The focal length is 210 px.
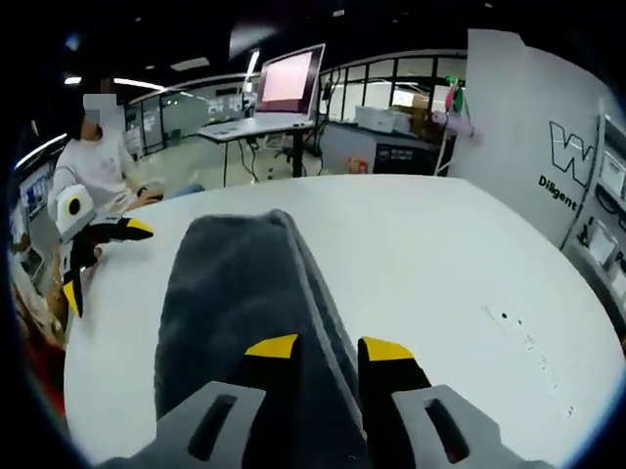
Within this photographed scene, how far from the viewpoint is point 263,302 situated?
0.576 ft

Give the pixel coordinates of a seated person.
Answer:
(93, 166)

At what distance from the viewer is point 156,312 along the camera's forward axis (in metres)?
0.161

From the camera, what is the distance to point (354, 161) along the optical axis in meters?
2.045

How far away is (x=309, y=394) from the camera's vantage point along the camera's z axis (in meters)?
0.117

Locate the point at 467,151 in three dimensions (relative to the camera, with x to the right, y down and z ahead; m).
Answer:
(1.638, -1.063, 1.794)

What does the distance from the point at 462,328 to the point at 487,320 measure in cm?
5.0

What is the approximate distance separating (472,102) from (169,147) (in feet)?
22.222

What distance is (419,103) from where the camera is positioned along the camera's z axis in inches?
110.71

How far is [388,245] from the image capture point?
0.951 ft

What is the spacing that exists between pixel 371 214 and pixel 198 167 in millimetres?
3749

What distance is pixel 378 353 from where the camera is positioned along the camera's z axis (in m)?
0.087

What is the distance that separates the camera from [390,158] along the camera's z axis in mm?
1929

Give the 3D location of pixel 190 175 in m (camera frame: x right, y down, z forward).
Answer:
(-2.184, -1.116, 2.704)

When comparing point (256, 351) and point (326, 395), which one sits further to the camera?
point (326, 395)

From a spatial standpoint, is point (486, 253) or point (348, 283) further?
point (486, 253)

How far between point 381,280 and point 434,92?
380.6 cm

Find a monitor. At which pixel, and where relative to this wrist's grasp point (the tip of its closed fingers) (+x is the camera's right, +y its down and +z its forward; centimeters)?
[290, 78], offset (-11.5, -55.0, 33.7)

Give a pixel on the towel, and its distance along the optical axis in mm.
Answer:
(235,293), 179 mm

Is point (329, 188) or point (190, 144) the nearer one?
point (329, 188)
